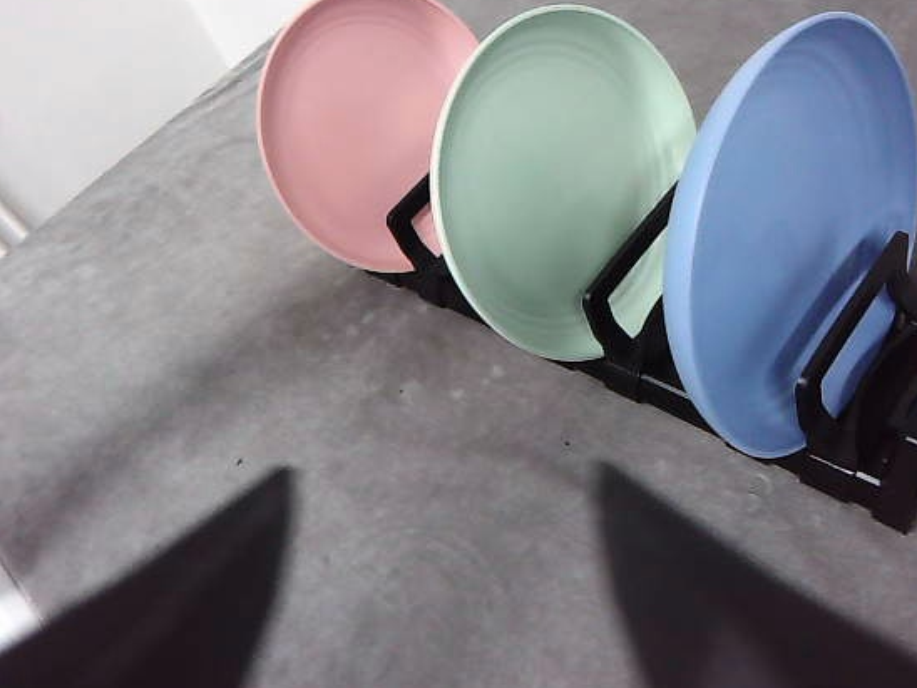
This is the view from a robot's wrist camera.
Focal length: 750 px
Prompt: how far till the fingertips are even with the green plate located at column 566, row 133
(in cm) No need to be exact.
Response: 35 centimeters.

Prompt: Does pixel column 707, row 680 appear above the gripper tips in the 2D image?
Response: No.

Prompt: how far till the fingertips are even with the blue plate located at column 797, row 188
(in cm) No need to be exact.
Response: 26 centimeters.

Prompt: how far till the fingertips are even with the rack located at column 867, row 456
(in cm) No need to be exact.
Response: 20 centimeters.

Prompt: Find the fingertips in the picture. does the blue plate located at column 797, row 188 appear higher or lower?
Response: Higher.

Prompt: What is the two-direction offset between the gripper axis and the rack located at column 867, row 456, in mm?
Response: Right 202 millimeters and down 124 millimeters.

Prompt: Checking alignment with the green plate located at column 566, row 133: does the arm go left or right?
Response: Right.

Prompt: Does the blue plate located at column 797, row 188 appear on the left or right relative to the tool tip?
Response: Right.

